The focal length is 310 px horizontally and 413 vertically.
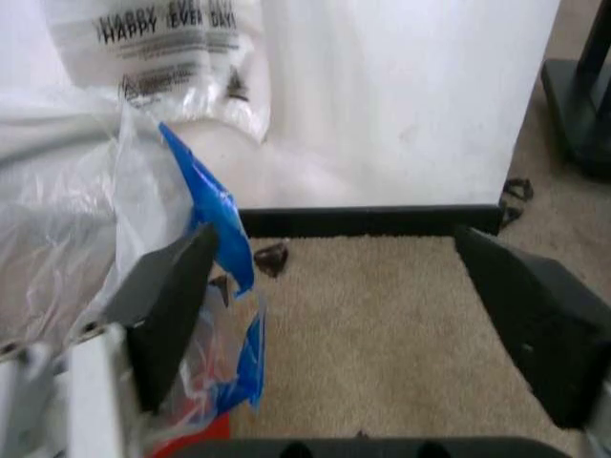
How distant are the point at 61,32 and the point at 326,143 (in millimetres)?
376

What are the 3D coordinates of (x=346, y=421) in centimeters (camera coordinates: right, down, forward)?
(5.5, 17.8, 39.0)

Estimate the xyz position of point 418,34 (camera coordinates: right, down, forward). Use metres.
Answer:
(0.160, -0.204, 0.422)

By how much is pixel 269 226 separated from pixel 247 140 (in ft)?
0.431

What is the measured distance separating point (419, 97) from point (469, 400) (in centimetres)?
32.2

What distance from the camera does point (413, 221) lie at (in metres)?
0.564

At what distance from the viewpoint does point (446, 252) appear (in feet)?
1.812

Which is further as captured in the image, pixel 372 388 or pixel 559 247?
pixel 559 247

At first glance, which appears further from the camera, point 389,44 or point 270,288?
point 270,288

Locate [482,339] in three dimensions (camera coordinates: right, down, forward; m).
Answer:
(0.261, 0.115, 0.445)

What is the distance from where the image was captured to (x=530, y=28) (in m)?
0.411

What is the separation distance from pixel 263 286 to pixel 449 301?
11.95 inches

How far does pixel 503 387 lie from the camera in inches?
15.78

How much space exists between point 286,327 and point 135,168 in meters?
0.315

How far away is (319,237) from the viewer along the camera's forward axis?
1.929 feet

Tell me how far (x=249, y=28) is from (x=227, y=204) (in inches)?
8.90

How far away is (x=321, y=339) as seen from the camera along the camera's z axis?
46.7 cm

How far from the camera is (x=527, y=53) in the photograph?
0.425m

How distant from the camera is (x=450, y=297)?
49.6 centimetres

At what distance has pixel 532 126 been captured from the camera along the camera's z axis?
779 mm
